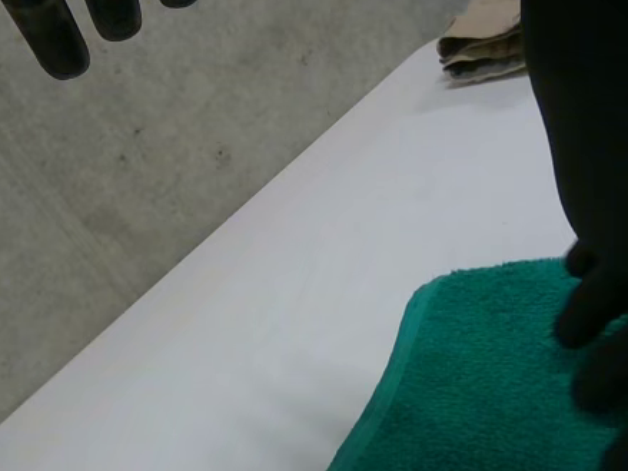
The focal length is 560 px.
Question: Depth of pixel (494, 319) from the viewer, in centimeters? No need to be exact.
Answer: It's about 26 cm away.

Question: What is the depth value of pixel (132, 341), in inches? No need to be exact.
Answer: 24 in from the camera.

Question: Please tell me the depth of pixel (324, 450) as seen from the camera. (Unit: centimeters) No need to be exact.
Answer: Pixel (324, 450) sits about 32 cm away.

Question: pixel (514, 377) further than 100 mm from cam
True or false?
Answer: True.

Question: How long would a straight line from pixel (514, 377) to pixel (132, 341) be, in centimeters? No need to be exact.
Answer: Close to 46 cm.

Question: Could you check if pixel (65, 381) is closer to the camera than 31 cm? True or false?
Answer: False.

